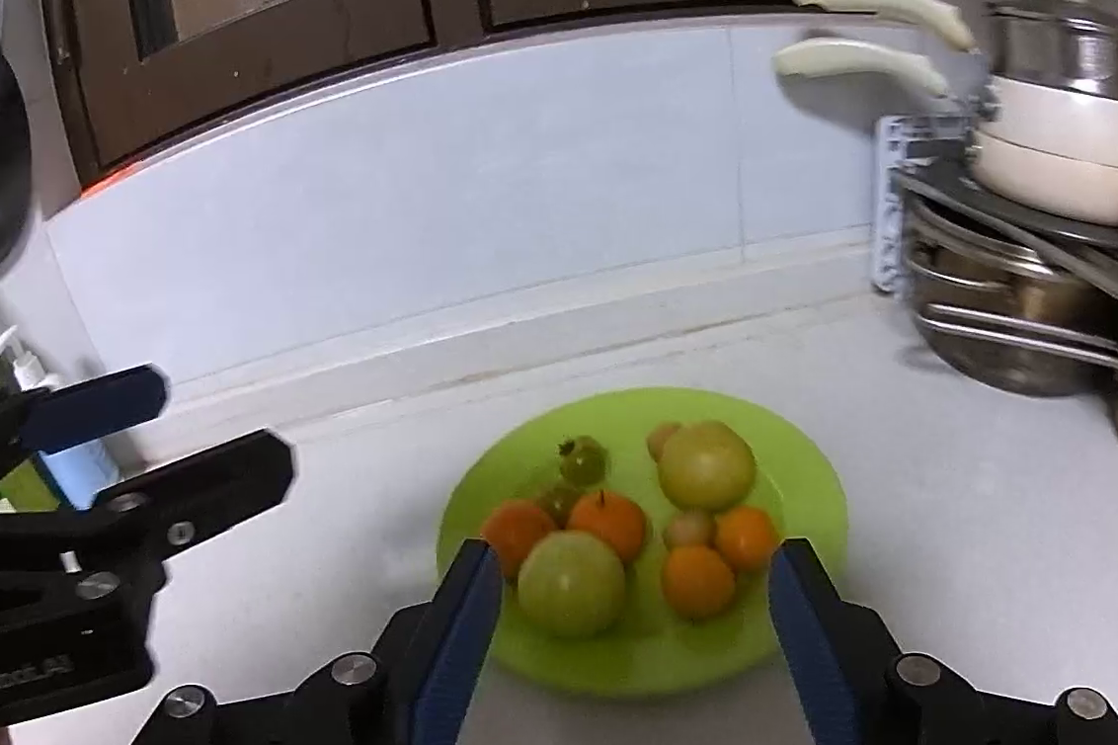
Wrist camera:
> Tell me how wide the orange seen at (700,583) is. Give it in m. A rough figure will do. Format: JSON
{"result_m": 0.03}
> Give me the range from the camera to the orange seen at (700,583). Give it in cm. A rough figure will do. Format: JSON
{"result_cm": 26}
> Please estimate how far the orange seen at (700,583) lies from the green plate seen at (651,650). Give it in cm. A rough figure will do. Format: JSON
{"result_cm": 4}
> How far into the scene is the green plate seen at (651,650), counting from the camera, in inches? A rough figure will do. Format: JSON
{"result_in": 10}
